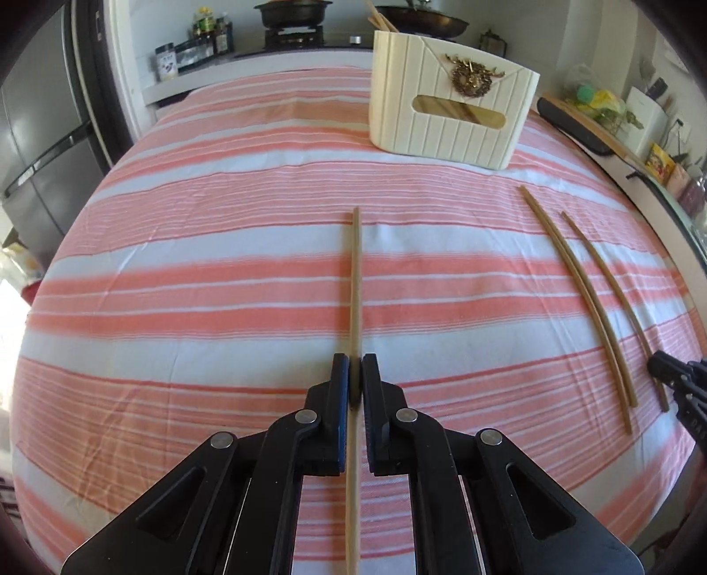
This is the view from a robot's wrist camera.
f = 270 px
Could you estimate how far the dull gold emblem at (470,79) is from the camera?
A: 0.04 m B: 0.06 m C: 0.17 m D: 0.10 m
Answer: C
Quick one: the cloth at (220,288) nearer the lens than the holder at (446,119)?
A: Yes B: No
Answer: A
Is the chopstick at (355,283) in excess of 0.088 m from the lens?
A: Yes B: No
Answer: A
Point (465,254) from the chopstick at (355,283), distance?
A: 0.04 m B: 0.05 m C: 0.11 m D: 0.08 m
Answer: D
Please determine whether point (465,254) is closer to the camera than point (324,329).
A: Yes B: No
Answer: B
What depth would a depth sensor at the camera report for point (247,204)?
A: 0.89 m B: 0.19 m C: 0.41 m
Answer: B
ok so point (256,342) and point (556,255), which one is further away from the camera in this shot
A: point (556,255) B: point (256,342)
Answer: A
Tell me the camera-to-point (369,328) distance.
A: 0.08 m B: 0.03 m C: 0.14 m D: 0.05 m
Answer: C
